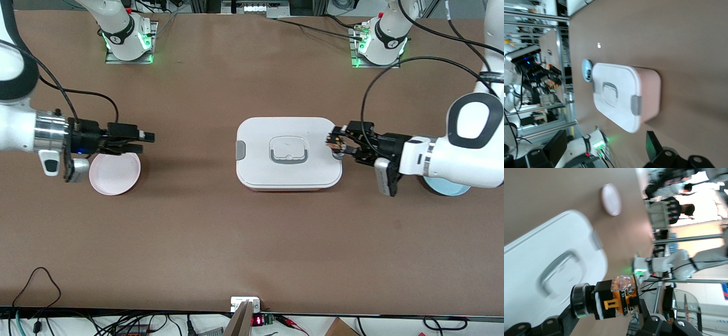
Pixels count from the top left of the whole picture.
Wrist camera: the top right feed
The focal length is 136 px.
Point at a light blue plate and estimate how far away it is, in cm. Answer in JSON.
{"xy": [586, 70], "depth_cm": 107.3}
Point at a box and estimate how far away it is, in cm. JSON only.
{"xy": [624, 101], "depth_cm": 46.8}
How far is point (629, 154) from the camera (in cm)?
76.1
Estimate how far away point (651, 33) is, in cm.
51.7
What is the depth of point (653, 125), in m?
0.576
